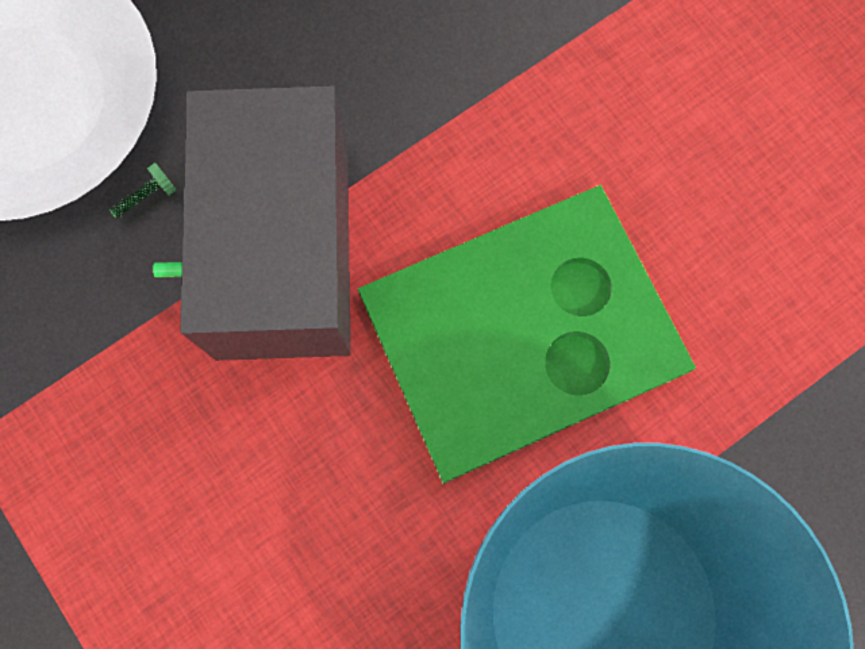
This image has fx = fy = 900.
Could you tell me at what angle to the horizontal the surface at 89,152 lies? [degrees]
about 27 deg
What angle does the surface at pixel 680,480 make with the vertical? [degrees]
about 9 deg
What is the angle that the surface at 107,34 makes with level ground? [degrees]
about 29 deg
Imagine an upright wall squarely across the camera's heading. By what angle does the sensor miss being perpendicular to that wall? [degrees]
about 13 deg
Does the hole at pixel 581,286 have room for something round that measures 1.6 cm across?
yes
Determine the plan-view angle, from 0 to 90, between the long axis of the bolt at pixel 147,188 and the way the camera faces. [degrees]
about 52 deg
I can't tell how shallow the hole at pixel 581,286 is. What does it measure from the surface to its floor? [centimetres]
about 1.0 cm
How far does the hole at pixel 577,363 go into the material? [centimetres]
about 1.2 cm
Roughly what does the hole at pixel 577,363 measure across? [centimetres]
about 3.6 cm
